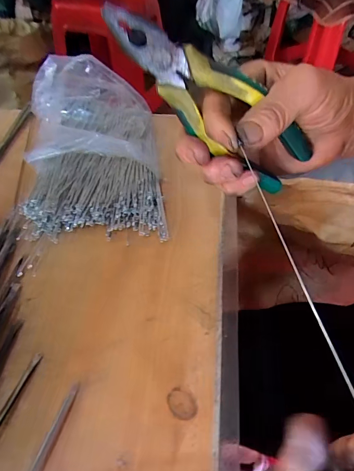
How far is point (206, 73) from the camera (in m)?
0.196
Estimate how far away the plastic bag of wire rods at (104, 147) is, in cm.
35.3
